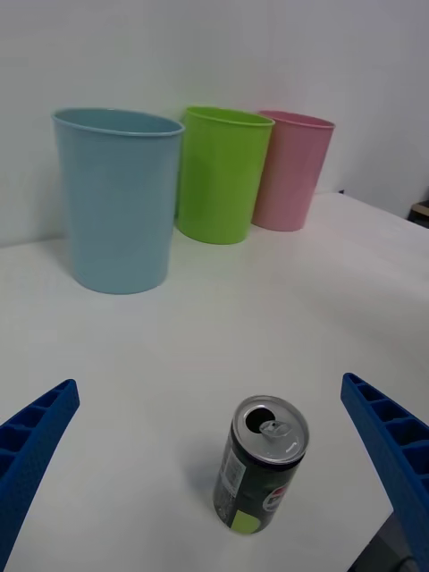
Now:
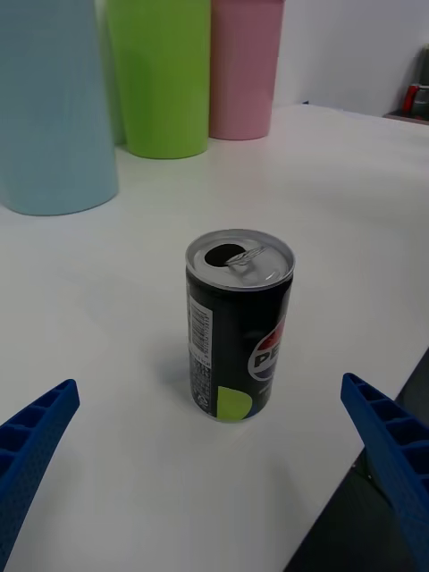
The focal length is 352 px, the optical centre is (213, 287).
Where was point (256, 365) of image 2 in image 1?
[268, 503]
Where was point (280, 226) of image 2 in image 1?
[302, 338]
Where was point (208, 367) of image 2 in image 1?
[233, 496]
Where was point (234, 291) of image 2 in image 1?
[264, 460]
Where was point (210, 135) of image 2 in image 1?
[252, 222]
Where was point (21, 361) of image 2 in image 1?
[83, 444]
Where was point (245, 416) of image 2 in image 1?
[252, 532]
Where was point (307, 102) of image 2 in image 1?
[342, 191]
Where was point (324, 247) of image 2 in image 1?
[337, 368]
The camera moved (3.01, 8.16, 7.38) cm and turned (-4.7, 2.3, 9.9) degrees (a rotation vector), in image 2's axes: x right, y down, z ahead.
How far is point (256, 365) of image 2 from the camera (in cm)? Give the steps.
Match in image 1: (268, 503)
Lens distortion: small
Without the rotation = (268, 503) rotated by (4.7, -2.3, -9.9) degrees = (284, 453)
Parallax in y = 453 - 365 = 88 px
Pixels from centre = 453 - 287 = 166 px
Depth = (focal length * move down - pixels from centre * move ahead) / parallax = (352 * 8.16 - 166 * 7.38) / 88 = (2872.32 - 1225.08) / 88 = 1647.24 / 88 = 18.7 cm
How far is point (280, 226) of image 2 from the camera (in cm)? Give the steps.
Match in image 1: (302, 338)
Lens distortion: small
Without the rotation = (302, 338) rotated by (4.7, -2.3, -9.9) degrees = (291, 294)
Parallax in y = 294 - 226 = 68 px
Pixels from centre = 294 - 287 = 7 px
Depth = (focal length * move down - pixels from centre * move ahead) / parallax = (352 * 8.16 - 7 * 7.38) / 68 = (2872.32 - 51.66) / 68 = 2820.66 / 68 = 41.5 cm
